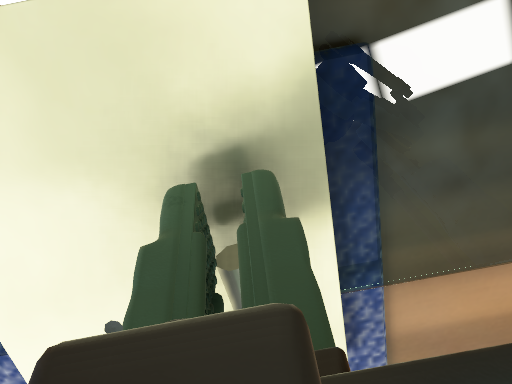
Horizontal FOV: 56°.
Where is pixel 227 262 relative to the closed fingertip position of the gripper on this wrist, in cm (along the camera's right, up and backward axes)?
(0.0, -1.6, 0.1)

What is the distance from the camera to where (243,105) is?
15.3 cm

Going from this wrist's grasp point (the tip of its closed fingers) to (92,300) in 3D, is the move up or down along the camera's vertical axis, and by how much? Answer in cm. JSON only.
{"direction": "down", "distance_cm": 3.5}

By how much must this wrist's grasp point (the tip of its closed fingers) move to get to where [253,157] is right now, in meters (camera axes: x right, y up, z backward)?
(0.008, 0.019, -0.005)

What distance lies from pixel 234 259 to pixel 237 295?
1.2cm

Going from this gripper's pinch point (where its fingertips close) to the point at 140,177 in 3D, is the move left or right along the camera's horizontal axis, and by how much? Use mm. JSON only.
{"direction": "left", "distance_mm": 30}

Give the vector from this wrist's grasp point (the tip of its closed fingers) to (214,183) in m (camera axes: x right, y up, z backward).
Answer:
(-0.005, 0.010, -0.009)

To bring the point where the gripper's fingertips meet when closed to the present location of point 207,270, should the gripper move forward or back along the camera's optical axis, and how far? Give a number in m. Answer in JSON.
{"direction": "back", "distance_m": 0.022}

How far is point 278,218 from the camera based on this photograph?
0.409ft

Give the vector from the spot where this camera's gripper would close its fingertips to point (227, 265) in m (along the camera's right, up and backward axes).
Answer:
(0.000, -0.017, 0.002)

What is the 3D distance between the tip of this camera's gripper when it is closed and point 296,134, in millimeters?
35

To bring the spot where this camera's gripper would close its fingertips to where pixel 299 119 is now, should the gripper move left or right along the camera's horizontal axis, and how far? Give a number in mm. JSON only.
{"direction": "right", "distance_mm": 23}

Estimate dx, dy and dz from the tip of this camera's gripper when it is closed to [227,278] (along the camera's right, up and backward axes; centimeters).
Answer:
(0.0, -2.1, 0.2)

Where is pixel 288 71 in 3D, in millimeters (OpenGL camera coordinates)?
(10, 37, -149)

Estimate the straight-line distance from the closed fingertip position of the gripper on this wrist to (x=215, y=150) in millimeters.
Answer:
21

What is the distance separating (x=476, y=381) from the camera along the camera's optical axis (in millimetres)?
66

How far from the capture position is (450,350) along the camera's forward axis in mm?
255

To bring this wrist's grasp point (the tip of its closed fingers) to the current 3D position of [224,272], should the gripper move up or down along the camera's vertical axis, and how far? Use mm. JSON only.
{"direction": "down", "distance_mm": 19}
